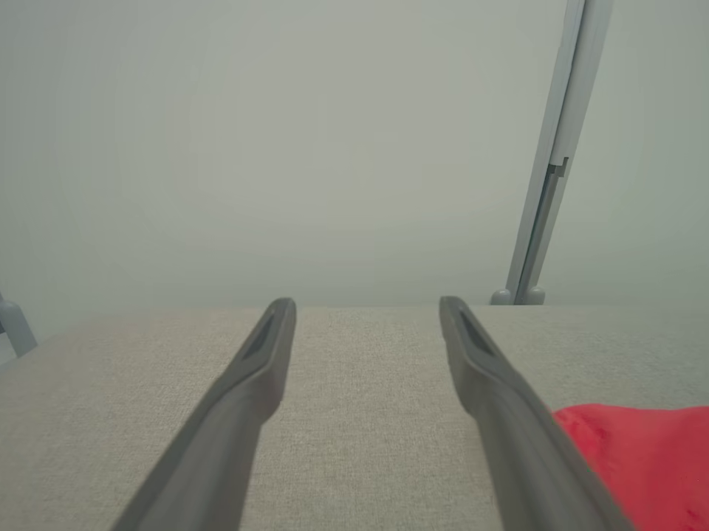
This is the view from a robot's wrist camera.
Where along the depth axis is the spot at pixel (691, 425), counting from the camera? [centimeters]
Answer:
20.5 cm.
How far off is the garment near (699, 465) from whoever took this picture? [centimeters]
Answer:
18.2 cm.
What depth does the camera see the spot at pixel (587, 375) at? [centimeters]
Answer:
30.1 cm.
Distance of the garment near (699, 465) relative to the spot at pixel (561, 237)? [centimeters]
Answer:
58.1 cm.
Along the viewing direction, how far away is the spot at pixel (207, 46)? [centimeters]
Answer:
54.3 cm.
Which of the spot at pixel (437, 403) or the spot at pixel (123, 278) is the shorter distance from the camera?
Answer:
The spot at pixel (437, 403).
